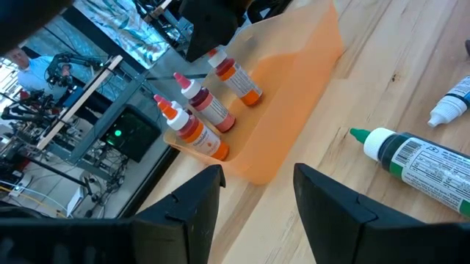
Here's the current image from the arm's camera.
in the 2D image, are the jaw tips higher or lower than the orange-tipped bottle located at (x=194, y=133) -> lower
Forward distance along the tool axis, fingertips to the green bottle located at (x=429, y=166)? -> roughly 0.041 meters
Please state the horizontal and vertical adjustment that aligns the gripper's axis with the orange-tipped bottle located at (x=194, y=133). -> 0.064 meters left, 0.048 meters down
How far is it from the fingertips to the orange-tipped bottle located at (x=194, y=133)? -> roughly 0.209 meters
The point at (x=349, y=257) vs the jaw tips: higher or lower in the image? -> lower
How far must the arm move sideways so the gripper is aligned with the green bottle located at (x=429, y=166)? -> 0.116 meters right
